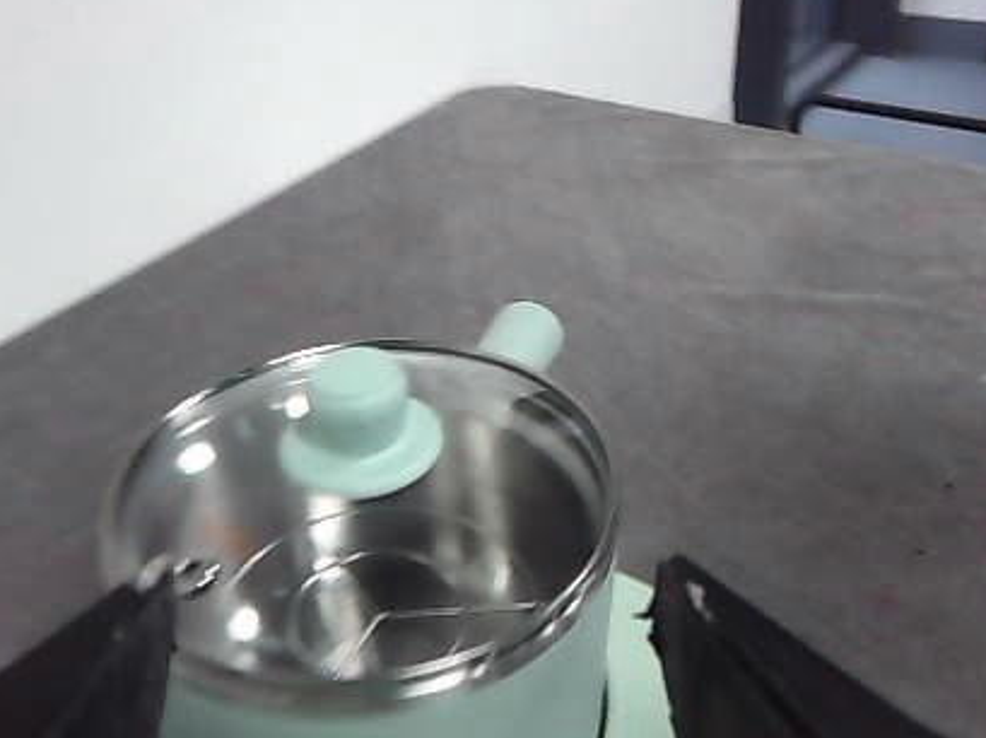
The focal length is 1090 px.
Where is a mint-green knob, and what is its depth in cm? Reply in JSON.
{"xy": [367, 440], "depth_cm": 31.7}
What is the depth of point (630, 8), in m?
1.25
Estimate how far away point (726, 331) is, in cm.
65.6
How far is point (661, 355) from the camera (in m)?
0.64
